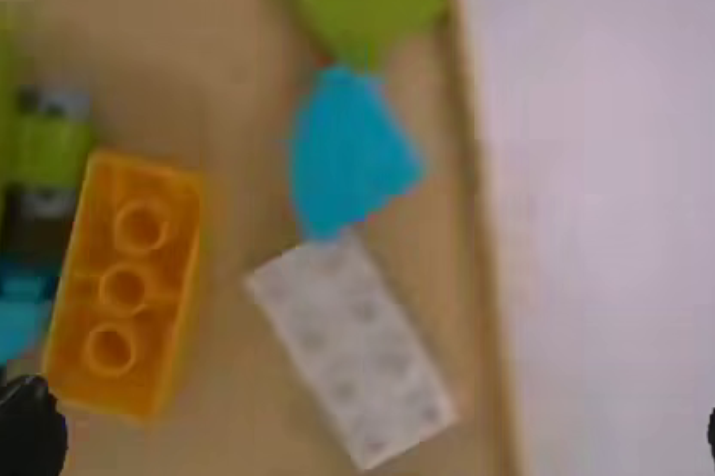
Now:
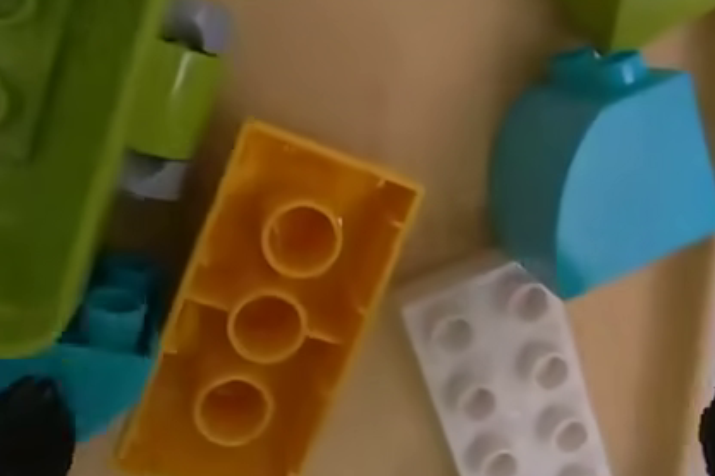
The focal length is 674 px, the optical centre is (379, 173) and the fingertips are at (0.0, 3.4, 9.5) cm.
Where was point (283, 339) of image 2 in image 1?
[137, 298]
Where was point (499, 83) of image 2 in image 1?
[289, 104]
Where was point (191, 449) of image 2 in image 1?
[87, 379]
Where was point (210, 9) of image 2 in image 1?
[77, 89]
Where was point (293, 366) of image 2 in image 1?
[146, 314]
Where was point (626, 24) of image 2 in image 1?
[341, 49]
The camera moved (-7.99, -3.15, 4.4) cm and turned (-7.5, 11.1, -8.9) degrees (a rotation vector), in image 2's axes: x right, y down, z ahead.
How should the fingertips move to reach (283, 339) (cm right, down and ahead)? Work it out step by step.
Same point in image 1: (137, 298)
Lens distortion: small
Corrected for the turn = (137, 298) rotated by (7.5, -11.1, 8.9) degrees = (-30, 163)
Parallax in x = -30 - 283 = -313 px
Pixels from centre = -30 - 379 = -409 px
Depth = (focal length * move right - pixels from centre * move ahead) / parallax = (674 * (-7.99) - (-409) * 4.4) / (-313) = (-5385.26 - (-1799.6)) / (-313) = -3585.66 / (-313) = 11.5 cm
Right of the camera = (x - centre x) * depth / focal length = (283 - 379) * 11.5 / 674 = -1.6 cm
Down from the camera = (y - centre y) * depth / focal length = (339 - 173) * 11.5 / 674 = 2.8 cm
From the fingertips = (right, down, depth) - fingertips = (-1.6, 2.8, 11.5) - (0.0, 3.4, 9.5) = (-1.6, -0.6, 2.0) cm
Would the fingertips close on that exact spot? no
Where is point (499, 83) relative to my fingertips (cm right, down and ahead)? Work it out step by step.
Same point in image 1: (289, 104)
Lens distortion: small
Corrected for the turn = (289, 104) rotated by (7.5, -11.1, 8.9) degrees = (167, -17)
Parallax in x = 167 - 499 = -332 px
Pixels from centre = 167 - 379 = -212 px
Depth = (focal length * move right - pixels from centre * move ahead) / parallax = (674 * (-7.99) - (-212) * 4.4) / (-332) = (-5385.26 - (-932.8)) / (-332) = -4452.46 / (-332) = 13.4 cm
Right of the camera = (x - centre x) * depth / focal length = (499 - 379) * 13.4 / 674 = 2.4 cm
Down from the camera = (y - centre y) * depth / focal length = (83 - 173) * 13.4 / 674 = -1.8 cm
From the fingertips = (right, down, depth) - fingertips = (2.4, -1.8, 13.4) - (0.0, 3.4, 9.5) = (2.4, -5.2, 3.9) cm
Would the fingertips close on that exact spot? no
